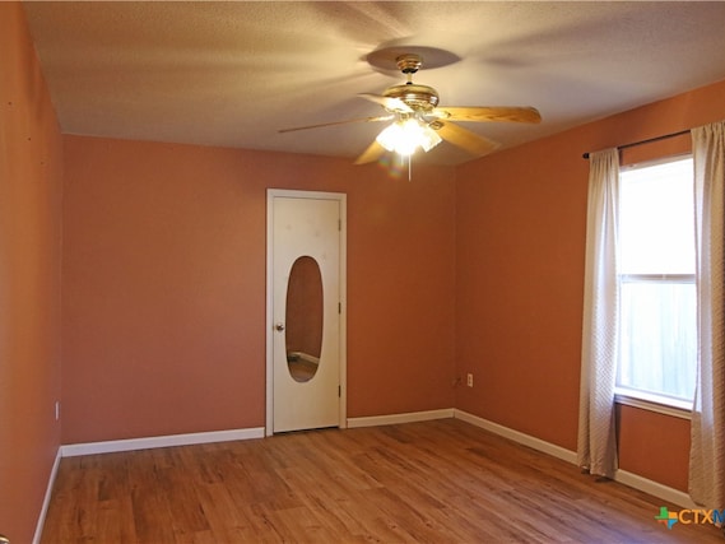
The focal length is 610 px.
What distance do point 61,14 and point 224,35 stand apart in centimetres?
67

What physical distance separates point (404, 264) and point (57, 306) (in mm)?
2980

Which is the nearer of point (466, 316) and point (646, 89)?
point (646, 89)

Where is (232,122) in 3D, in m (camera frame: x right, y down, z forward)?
(-0.92, -1.05, 4.30)

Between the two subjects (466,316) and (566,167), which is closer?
(566,167)

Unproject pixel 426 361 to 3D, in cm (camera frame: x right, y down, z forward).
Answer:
(61, 86, 588)

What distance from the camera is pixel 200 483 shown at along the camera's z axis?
401cm

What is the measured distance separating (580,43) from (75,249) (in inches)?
148

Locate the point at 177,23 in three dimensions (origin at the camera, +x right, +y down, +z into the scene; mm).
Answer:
(-799, -1074, 2625)

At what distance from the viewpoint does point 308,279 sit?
5.43 m

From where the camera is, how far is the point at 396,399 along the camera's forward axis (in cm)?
575

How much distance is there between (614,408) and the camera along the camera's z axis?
4071 millimetres

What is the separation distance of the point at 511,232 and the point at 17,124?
12.7 ft

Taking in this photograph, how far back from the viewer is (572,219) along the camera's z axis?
14.9ft

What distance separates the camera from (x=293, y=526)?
3.34 m

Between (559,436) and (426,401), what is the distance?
1.52 m

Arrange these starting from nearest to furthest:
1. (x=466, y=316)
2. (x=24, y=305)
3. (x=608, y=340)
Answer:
(x=24, y=305) < (x=608, y=340) < (x=466, y=316)

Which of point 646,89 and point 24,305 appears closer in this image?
point 24,305

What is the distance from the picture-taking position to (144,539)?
3.17 metres

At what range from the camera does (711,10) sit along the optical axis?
2.54 meters

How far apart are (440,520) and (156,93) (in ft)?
9.78

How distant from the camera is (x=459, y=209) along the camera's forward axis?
5.95 m

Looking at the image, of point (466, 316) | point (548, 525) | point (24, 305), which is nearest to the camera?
point (24, 305)
